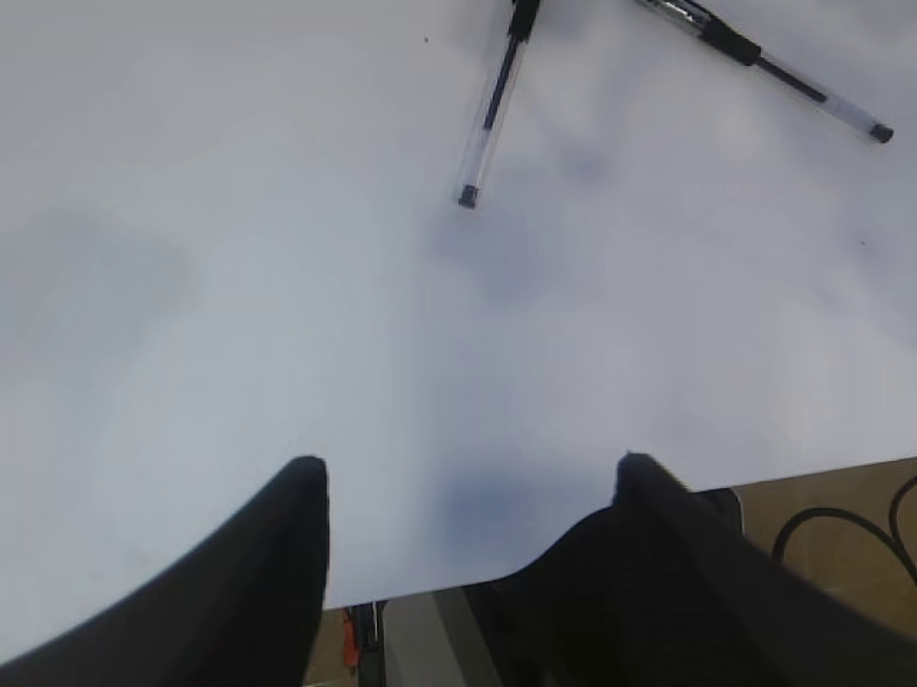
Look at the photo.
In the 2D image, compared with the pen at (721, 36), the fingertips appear lower.
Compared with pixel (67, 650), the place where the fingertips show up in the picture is higher.
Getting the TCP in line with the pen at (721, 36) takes 12.4 centimeters right and 7.8 centimeters up.
